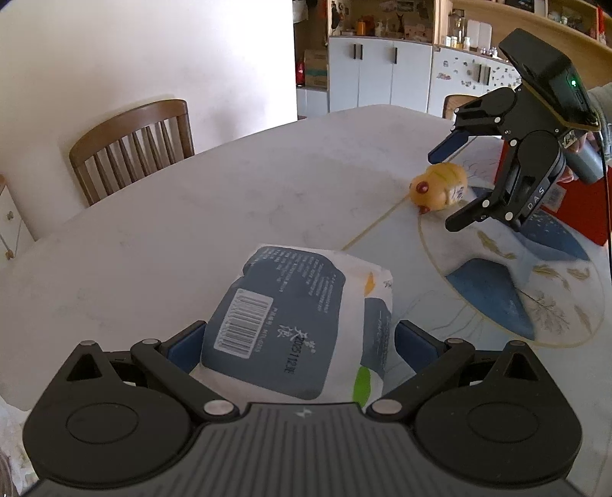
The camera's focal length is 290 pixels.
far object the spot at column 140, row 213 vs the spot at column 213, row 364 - The spot at column 140, row 213.
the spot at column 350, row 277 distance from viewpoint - 0.151 m.
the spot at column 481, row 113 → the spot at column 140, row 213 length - 0.392 m.
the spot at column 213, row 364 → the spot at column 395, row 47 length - 2.442 m.
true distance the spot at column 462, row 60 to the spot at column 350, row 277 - 2.184 m.
